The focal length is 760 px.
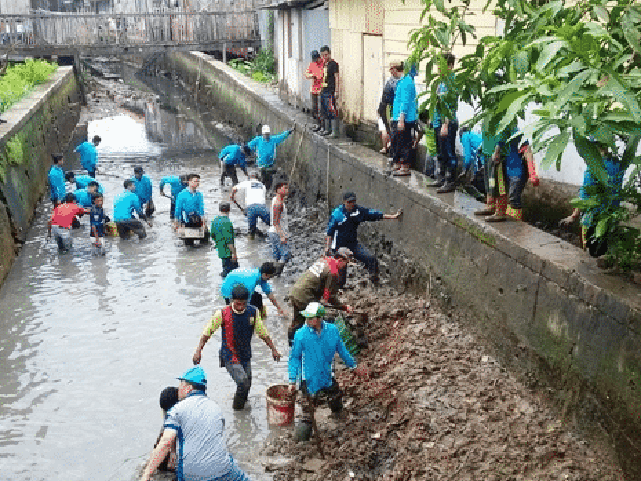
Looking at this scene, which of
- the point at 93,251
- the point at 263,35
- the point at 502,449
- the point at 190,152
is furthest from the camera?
the point at 263,35

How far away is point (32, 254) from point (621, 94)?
12.1 meters

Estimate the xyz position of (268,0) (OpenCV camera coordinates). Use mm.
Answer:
(-1657, -7597, 24104)

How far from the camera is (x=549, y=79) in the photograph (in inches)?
160

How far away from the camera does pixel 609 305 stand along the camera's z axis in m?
5.94

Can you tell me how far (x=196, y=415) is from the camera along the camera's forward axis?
5533 mm

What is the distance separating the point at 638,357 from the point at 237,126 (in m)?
21.4

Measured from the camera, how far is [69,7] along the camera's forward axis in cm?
4990

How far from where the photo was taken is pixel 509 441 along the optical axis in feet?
20.8

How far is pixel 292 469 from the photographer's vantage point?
6909 mm

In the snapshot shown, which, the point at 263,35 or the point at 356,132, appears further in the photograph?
the point at 263,35

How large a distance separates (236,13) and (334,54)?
1213cm

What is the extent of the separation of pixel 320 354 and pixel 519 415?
6.24ft

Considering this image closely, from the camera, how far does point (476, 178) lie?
1016 centimetres

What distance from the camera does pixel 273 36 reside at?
26.7 metres

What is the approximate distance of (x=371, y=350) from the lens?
9.09m

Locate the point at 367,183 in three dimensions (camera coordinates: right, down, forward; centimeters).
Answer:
(75, -91, 1219)

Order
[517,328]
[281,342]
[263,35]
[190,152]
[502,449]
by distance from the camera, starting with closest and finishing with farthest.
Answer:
[502,449]
[517,328]
[281,342]
[190,152]
[263,35]

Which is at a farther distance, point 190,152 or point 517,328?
point 190,152

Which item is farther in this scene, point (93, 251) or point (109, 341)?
point (93, 251)

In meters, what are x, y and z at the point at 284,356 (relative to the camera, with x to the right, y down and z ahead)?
(-0.44, 1.44, 9.44)

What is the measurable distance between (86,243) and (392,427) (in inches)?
345

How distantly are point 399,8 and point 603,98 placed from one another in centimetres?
1003
